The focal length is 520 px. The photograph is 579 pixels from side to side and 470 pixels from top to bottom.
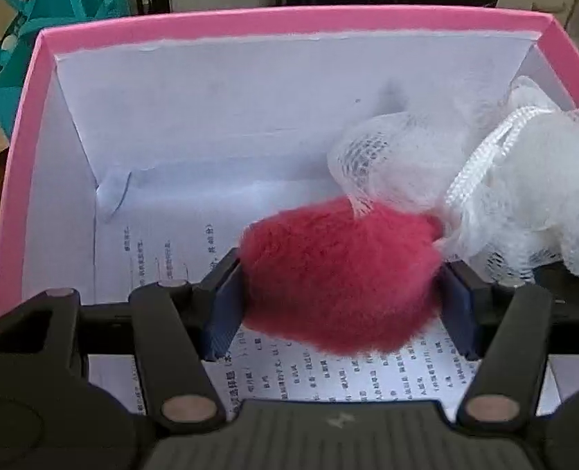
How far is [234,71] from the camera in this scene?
0.186 m

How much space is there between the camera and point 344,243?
0.135 meters

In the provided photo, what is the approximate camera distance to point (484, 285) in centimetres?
11.6

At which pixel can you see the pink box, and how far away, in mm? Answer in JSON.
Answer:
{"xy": [16, 155], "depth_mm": 134}

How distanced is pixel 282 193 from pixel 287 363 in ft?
0.268

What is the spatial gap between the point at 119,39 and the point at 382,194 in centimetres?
10.4

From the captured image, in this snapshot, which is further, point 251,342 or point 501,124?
point 251,342

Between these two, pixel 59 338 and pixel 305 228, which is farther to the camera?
pixel 305 228

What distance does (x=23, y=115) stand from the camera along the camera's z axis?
0.139 m

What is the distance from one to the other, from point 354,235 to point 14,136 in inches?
3.99

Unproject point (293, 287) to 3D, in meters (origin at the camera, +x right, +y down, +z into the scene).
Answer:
(0.001, 0.014, 0.139)

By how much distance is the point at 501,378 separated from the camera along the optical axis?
69mm

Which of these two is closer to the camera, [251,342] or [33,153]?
[33,153]

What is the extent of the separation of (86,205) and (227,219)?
6.7cm

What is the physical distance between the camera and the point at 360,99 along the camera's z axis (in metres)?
0.210

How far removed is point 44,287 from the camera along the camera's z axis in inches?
5.78

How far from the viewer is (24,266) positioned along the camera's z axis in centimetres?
13.1

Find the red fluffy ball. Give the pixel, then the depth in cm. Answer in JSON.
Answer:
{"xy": [339, 273], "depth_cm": 13.4}

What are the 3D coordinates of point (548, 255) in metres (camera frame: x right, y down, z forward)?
(0.064, 0.007, 0.118)
